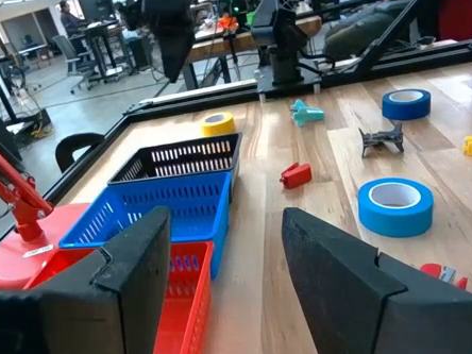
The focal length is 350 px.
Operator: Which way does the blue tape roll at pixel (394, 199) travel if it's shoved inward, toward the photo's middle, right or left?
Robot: left
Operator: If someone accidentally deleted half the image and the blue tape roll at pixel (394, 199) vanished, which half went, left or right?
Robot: right
